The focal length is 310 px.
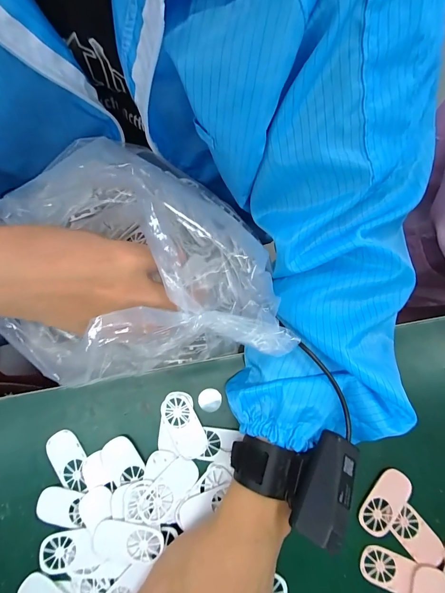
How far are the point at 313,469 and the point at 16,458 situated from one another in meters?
0.265

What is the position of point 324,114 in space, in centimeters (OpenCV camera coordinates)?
(6.6, -11.7, 19.9)

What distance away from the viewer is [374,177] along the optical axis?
0.215m

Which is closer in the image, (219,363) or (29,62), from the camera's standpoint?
(29,62)

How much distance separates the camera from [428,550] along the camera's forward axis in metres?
0.274

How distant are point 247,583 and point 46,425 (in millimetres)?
214

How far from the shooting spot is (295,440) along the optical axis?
237 mm

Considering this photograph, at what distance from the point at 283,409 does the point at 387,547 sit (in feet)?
0.570

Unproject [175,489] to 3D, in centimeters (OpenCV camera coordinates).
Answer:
(-4.2, 17.2, 27.6)

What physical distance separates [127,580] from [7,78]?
391 mm

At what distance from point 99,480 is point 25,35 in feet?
1.103

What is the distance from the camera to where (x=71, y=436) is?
11.37 inches

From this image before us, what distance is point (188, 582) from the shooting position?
0.223 meters

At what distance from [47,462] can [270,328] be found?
0.242 meters

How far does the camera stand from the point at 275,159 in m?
0.223

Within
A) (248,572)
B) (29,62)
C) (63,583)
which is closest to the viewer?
(29,62)

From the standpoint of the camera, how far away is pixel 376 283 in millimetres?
245

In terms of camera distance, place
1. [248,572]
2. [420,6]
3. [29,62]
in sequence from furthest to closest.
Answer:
[248,572], [29,62], [420,6]

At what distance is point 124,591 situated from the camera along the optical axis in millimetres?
255

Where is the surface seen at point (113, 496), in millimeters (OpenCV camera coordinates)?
(-95, 175, 272)

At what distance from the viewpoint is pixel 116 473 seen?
28.0cm

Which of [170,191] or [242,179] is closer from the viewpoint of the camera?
[242,179]
